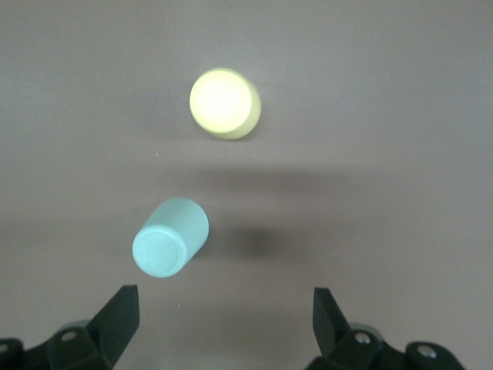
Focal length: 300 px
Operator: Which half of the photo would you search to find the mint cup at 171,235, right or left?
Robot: left
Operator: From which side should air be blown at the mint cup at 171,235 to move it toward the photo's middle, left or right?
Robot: left
